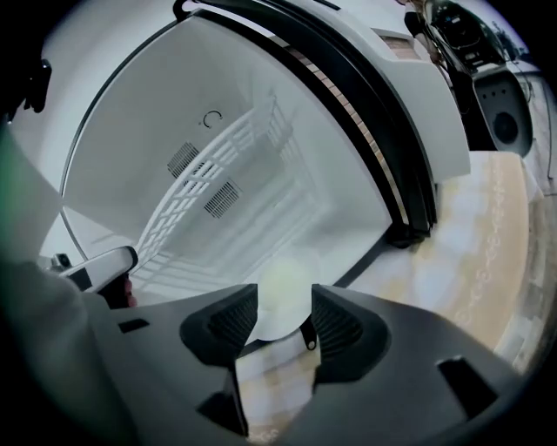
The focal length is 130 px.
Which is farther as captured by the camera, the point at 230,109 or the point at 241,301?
the point at 230,109

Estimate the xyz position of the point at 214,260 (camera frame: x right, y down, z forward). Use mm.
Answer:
(-189, 109, 344)

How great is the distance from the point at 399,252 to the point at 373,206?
9.1 cm

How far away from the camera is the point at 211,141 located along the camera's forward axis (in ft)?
0.85

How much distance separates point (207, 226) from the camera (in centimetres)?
31.6

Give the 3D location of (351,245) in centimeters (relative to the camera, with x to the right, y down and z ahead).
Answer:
(10.5, 3.5, 18.2)

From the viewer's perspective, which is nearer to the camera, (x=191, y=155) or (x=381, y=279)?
(x=381, y=279)

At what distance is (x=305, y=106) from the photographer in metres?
0.11

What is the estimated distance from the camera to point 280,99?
126 mm

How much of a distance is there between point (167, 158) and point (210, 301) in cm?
36.9

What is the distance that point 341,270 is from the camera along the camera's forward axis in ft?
0.56

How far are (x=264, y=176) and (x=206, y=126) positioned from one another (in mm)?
190

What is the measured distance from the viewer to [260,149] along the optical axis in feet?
0.92

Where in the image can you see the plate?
(284, 287)

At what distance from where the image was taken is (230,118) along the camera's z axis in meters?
0.25

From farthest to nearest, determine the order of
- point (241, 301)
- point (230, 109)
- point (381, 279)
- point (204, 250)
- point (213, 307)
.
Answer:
point (204, 250) → point (230, 109) → point (381, 279) → point (241, 301) → point (213, 307)

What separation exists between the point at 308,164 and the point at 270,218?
167mm

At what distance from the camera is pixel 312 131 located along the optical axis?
0.14m
